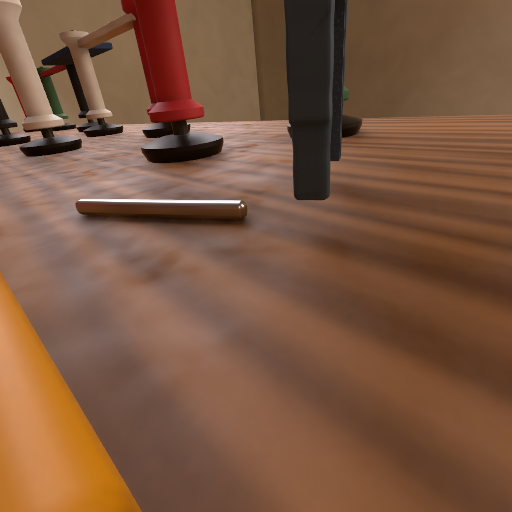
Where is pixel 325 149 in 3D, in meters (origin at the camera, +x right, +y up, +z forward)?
(0.032, 0.049, 0.139)

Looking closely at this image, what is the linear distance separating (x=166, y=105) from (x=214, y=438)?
38.3cm

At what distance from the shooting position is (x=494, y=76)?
2630 mm

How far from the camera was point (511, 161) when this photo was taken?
23.7 cm

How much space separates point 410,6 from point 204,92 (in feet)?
7.575

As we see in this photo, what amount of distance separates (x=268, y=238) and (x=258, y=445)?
103mm

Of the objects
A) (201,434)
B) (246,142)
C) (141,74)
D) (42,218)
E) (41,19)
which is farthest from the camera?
(141,74)

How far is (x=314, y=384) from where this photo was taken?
76mm

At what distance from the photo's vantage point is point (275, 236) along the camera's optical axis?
0.156 meters

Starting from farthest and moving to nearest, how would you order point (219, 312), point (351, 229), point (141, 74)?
point (141, 74)
point (351, 229)
point (219, 312)

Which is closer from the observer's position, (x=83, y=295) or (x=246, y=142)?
(x=83, y=295)

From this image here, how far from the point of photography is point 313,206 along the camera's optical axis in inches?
7.47

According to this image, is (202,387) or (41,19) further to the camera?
(41,19)

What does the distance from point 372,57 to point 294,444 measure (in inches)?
157.98

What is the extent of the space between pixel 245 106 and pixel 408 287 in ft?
15.388

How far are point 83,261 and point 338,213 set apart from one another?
0.139 metres

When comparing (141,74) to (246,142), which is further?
(141,74)

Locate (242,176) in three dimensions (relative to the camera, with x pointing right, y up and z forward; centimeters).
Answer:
(-1.2, 7.3, 27.7)

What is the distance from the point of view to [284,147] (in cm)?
39.5

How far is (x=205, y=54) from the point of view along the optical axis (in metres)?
3.634

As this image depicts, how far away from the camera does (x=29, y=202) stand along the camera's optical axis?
26.7cm

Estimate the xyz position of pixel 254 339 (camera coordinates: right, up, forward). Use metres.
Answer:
(0.000, -0.025, 0.092)

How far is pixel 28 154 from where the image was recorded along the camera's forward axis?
0.572 metres
